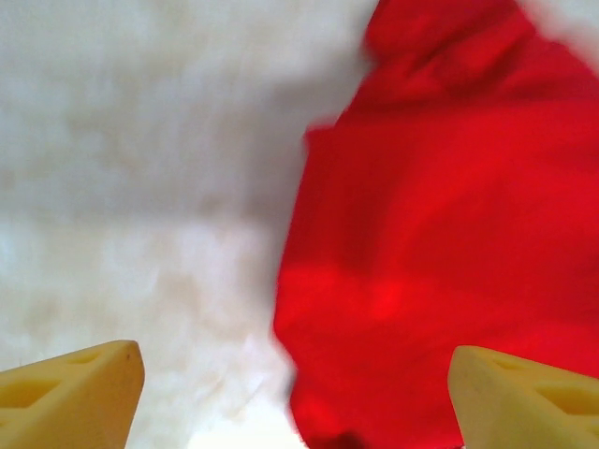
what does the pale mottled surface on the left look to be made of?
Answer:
Stone or a stone-look material
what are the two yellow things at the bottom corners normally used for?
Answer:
They look like gripper fingers, used for grasping and holding objects.
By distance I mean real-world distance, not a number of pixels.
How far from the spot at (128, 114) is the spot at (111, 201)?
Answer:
About 54 mm apart.
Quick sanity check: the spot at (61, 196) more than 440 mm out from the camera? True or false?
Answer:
false
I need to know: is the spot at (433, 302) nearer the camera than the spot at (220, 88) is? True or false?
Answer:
true
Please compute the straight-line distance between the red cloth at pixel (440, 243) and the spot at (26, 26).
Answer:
Approximately 272 mm.
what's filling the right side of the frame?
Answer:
It's a crumpled piece of bright red cloth.
